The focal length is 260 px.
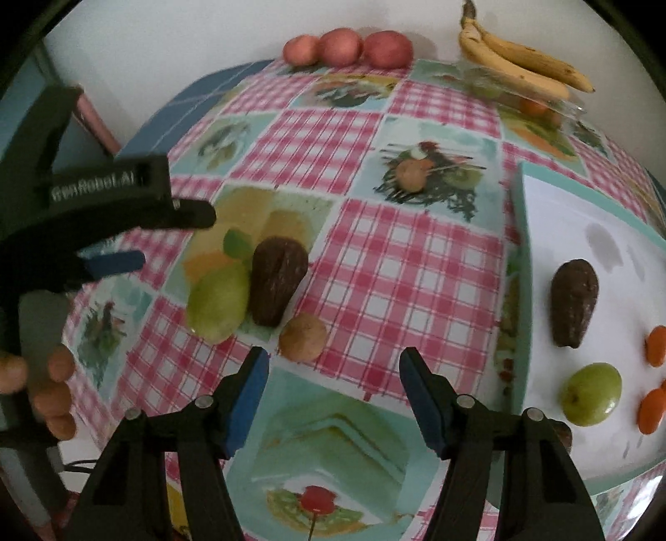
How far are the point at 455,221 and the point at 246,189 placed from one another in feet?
0.579

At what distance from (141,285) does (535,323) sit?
0.319 meters

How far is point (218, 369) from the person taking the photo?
151 millimetres

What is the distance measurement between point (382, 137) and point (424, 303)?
0.163m

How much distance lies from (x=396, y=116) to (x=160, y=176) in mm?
236

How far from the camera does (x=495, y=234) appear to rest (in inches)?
6.12

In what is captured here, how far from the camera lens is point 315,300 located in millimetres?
160

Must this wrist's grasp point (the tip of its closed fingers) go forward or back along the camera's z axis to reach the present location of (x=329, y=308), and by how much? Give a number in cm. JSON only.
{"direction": "forward", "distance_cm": 2.7}

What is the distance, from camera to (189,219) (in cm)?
12.2

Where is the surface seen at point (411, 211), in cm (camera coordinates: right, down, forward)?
(5.8, -5.4, 17.4)

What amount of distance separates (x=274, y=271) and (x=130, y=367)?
159 millimetres

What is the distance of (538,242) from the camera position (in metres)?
0.143

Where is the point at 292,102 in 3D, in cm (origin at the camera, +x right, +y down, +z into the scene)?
(-5.0, -23.4, 26.2)

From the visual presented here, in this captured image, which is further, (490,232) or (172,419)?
(490,232)

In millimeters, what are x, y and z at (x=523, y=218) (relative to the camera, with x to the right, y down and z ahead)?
(126, -44, 129)

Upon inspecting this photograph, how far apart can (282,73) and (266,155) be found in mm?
262

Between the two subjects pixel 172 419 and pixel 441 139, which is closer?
pixel 172 419

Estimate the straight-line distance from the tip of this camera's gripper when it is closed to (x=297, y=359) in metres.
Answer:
0.020

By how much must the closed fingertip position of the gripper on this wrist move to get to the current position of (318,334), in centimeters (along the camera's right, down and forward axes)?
(-0.8, -1.1, 0.5)

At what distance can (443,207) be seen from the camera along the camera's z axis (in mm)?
171

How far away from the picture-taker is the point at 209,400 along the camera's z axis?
0.074m

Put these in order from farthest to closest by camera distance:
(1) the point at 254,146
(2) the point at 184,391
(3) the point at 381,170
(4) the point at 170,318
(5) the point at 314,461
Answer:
(1) the point at 254,146 > (3) the point at 381,170 > (4) the point at 170,318 > (2) the point at 184,391 > (5) the point at 314,461

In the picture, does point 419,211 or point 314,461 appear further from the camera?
point 419,211

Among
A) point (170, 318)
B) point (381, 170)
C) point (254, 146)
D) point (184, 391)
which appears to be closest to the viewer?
point (184, 391)

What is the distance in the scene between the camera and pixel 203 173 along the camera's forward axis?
9.31 inches

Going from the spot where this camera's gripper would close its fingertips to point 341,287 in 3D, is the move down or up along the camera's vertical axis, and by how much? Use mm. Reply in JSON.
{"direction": "up", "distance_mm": 36}

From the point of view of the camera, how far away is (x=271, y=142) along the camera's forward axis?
23.4 centimetres
